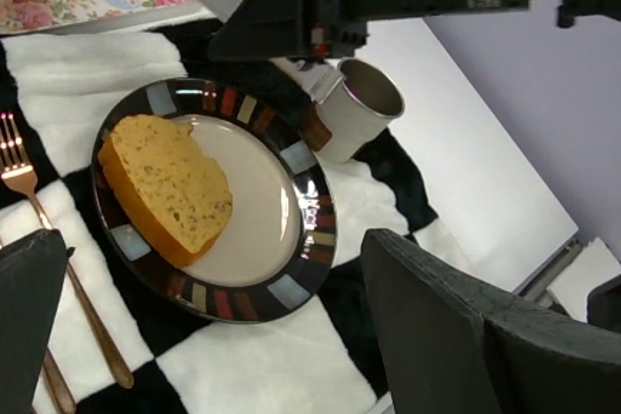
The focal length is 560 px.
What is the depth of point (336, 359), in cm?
45.3
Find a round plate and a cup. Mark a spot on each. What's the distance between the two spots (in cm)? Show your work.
Round plate: at (267, 263), depth ≈ 46.2 cm
Cup: at (357, 103), depth ≈ 50.7 cm
Gap in the image plane ≈ 16.2 cm
Depth gap = 50.7 − 46.2 = 4.5 cm
Distance = √(gap in the image plane² + depth gap²) = √(16.2² + 4.5²) = 16.8 cm
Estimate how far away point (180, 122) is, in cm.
48.7
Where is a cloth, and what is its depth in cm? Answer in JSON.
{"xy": [230, 406], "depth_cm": 38.9}
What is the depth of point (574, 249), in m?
0.73
